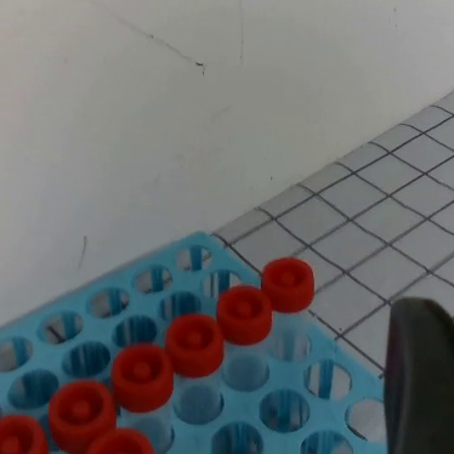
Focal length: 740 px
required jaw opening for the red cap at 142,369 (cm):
2.8
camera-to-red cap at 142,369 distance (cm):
34.9
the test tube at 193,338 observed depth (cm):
36.6
